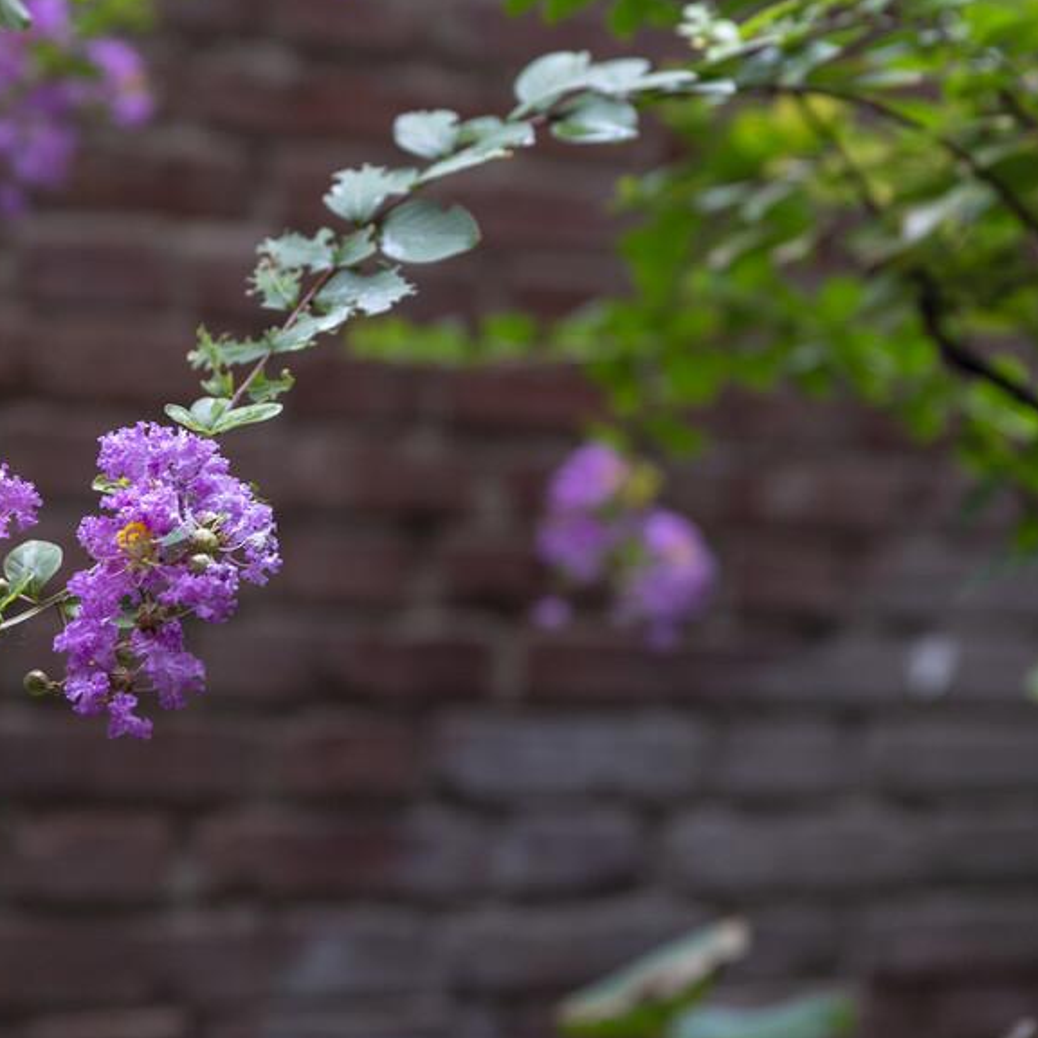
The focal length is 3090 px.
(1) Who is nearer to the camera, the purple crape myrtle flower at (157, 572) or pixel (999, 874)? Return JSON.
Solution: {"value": "purple crape myrtle flower at (157, 572)"}
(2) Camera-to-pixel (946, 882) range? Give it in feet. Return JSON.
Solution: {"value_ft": 7.9}
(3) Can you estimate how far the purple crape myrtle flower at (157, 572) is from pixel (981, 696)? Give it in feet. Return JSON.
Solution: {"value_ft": 4.4}
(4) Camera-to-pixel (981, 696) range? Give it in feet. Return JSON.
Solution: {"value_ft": 8.0}
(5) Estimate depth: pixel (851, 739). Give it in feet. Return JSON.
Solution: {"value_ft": 7.8}
